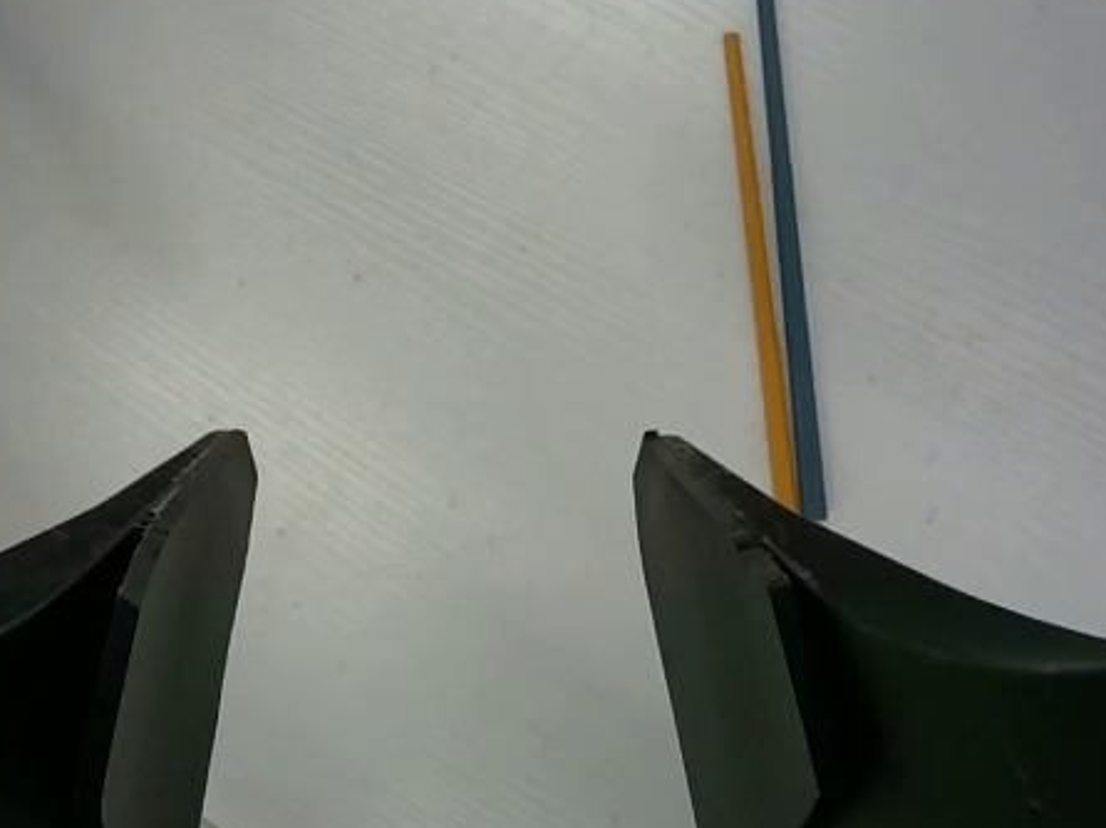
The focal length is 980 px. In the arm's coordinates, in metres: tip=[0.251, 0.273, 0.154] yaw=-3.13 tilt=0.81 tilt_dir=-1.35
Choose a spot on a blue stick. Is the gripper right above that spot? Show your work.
Blue stick: pixel (784, 211)
Spot straight below the gripper: (555, 355)
Gap right in the picture ≈ 0.065 m
Gap up in the picture ≈ 0.041 m
Picture right, in the arm's axes = (cos(yaw), sin(yaw)) = (cos(-3.13), sin(-3.13)) = (-1.000, -0.012)
Picture up, in the arm's axes = (-sin(yaw), cos(yaw)) = (0.012, -1.000)
Move = gap right × picture right + gap up × picture up = 0.065 × (-1.000, -0.012) + 0.041 × (0.012, -1.000) = (-0.065, -0.042) m
New position = tip + move = (0.251, 0.273) + (-0.065, -0.042) = (0.186, 0.231) m
Distance to move = √((-0.065)² + (-0.042)²) = 0.077 m
Lined up (within 0.02 m)? 0.077 ≥ 0.02, so no
